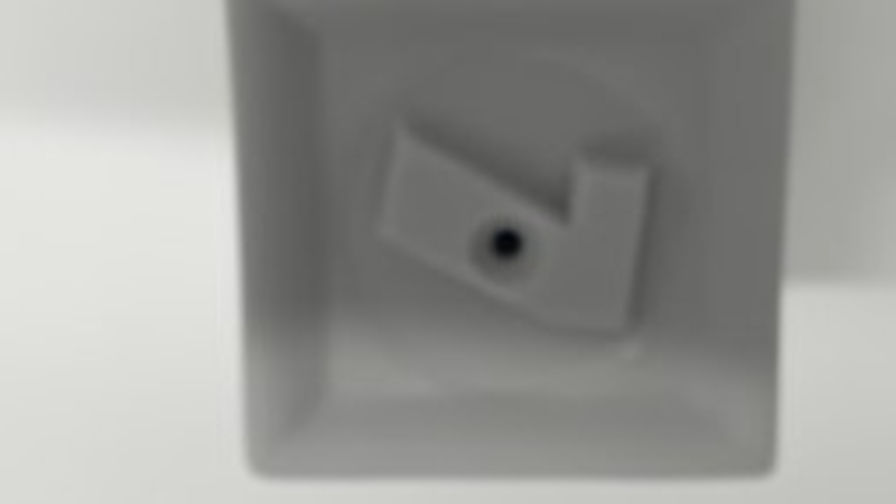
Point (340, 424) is 5.1 centimetres above the table.
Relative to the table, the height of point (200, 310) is 0.0 centimetres.
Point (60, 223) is 0.0 centimetres above the table.
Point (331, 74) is 5.3 centimetres above the table.
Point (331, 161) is 5.2 centimetres above the table.
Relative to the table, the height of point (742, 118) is 5.1 centimetres.
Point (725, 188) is 5.0 centimetres above the table.
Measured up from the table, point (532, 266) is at 5.1 centimetres.
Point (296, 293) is 5.3 centimetres above the table.
